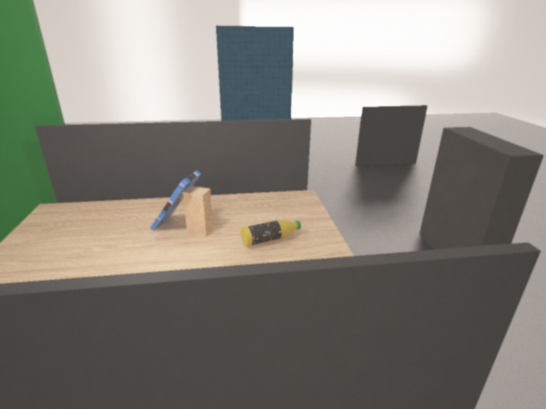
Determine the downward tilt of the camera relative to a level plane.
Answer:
Approx. 26 deg.
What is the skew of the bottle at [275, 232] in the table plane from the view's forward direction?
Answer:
Approx. 66 deg.
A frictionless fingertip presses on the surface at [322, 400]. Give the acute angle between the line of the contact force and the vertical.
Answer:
Approx. 90 deg.
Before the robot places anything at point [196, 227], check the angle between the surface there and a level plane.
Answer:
Approx. 90 deg.
